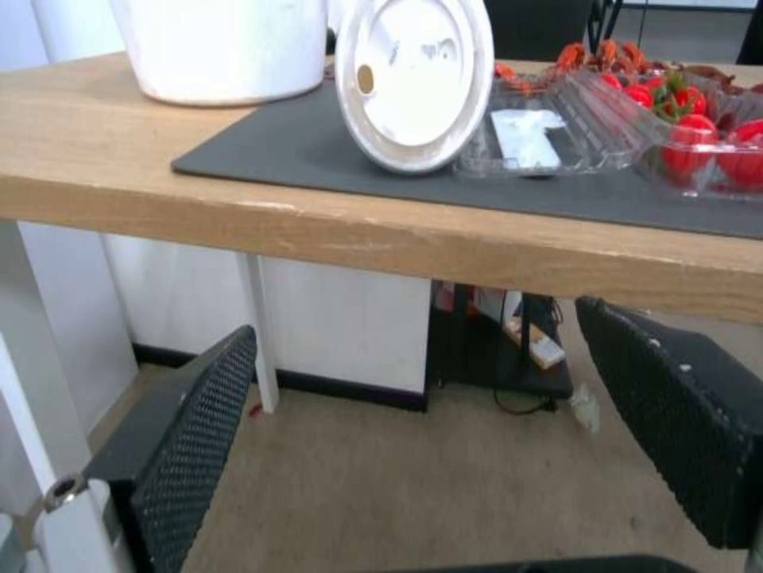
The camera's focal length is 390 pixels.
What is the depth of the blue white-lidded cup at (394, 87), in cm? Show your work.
Real span ≈ 8.7 cm
Opposite edges: (336, 87), (490, 87)
Span in pixels = 490 - 336 = 154 px
Distance = focal length * real span / span in pixels = 390 * 8.7 / 154 = 22.0 cm
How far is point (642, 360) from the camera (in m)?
0.09
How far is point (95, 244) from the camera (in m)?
1.00
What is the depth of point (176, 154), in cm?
26.9
